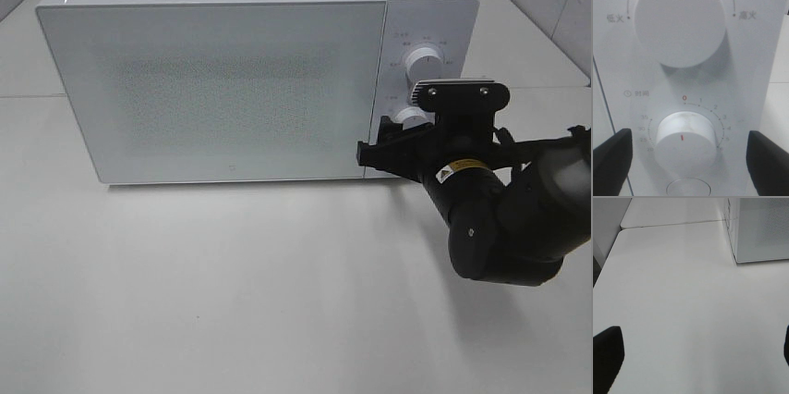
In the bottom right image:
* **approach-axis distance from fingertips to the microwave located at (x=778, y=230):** 0.36 m.
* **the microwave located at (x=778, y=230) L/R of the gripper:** Right.
